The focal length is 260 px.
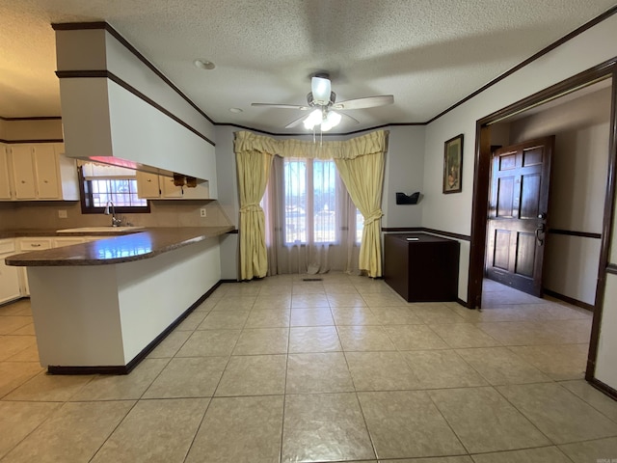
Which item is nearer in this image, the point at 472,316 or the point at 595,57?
the point at 595,57

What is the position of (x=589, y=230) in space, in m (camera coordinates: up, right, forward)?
(0.02, 3.27, 2.97)

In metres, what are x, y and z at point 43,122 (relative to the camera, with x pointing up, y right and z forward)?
(1.49, -3.64, 3.52)

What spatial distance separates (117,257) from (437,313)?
3.06 metres

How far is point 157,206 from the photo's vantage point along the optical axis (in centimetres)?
387

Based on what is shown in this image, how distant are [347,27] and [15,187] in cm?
464

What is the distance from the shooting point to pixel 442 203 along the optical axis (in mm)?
3486

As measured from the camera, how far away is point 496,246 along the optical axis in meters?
4.00

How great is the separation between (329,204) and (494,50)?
2737mm

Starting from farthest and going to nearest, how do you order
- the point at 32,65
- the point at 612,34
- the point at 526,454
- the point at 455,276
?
1. the point at 455,276
2. the point at 32,65
3. the point at 612,34
4. the point at 526,454

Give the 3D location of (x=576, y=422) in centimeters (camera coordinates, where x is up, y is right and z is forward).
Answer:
(-107, 150, 143)

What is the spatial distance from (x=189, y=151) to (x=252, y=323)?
2.06 meters

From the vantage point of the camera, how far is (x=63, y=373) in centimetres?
189

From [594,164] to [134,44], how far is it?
4.71 m

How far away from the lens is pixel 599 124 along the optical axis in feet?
9.35

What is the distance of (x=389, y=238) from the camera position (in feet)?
12.5

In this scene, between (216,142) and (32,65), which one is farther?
(216,142)

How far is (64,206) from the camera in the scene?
3777mm

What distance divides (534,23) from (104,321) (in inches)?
144

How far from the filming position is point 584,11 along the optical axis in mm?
1614

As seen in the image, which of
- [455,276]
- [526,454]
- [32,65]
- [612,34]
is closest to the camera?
[526,454]

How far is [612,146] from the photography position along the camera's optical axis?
161cm

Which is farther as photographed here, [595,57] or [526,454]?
[595,57]
